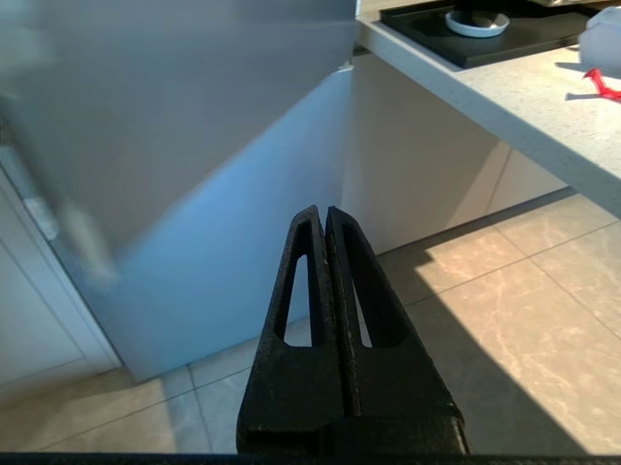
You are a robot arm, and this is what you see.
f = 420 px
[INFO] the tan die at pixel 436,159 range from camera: no tan die in view
